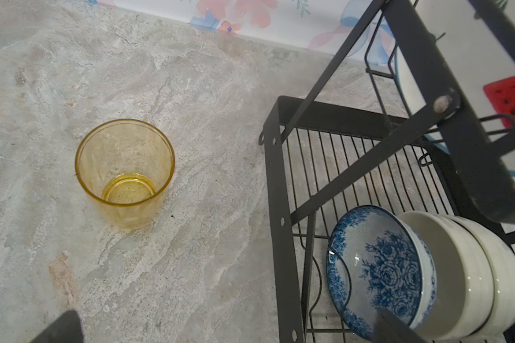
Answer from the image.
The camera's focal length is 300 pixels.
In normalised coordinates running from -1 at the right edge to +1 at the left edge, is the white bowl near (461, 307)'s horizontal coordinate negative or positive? negative
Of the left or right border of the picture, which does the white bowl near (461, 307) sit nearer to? right
